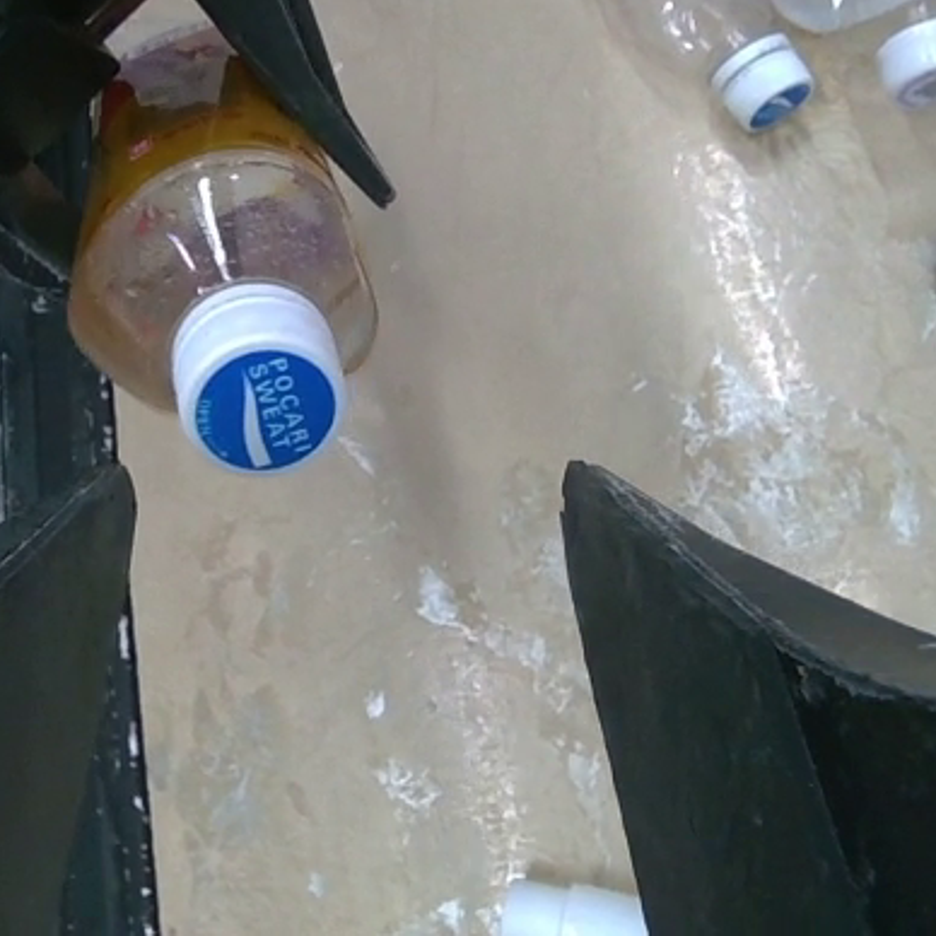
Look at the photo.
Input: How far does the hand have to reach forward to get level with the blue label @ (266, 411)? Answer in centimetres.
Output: 1.8 centimetres
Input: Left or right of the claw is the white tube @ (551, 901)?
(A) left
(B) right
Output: B
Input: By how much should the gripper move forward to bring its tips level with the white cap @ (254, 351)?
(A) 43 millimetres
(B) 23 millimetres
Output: B
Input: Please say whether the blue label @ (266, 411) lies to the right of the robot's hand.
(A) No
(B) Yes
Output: A
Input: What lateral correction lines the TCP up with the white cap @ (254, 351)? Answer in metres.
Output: 0.015 metres to the left
